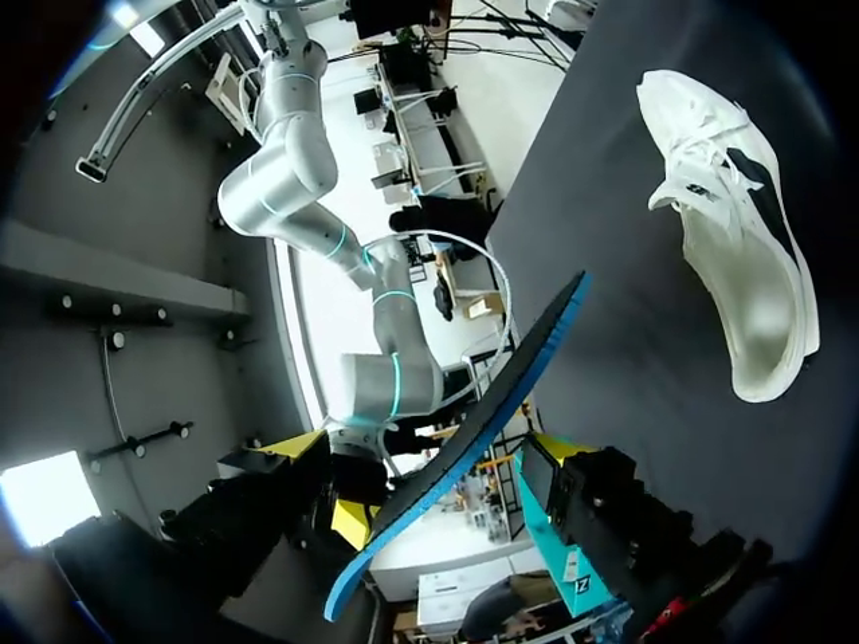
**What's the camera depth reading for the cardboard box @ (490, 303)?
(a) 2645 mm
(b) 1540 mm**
a

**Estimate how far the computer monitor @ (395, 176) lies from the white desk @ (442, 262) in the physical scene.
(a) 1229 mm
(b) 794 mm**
a

